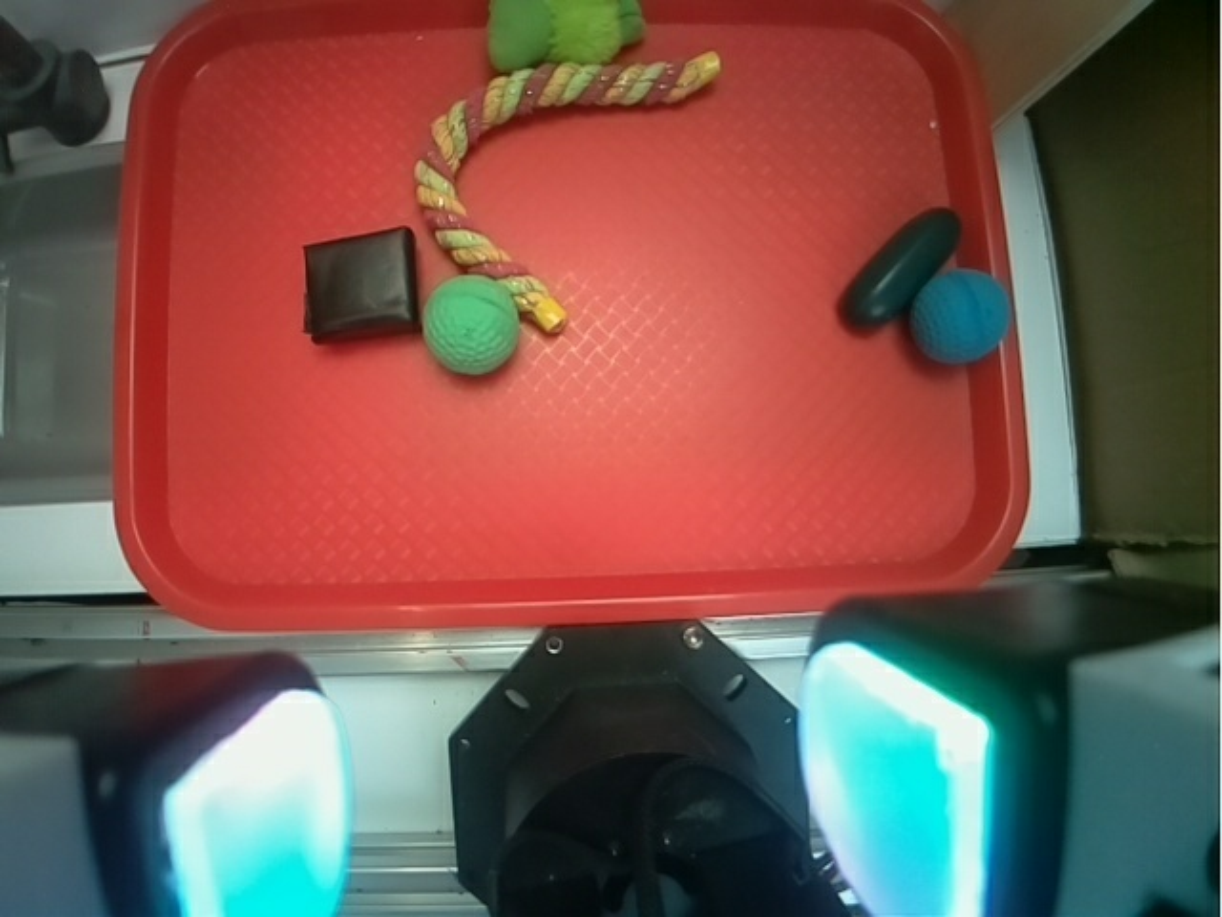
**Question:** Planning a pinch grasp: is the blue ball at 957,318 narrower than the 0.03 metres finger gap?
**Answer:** no

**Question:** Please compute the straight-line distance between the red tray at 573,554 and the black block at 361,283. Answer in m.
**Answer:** About 0.150 metres, straight-line.

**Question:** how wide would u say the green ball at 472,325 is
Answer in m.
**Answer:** Around 0.039 metres, I'd say.

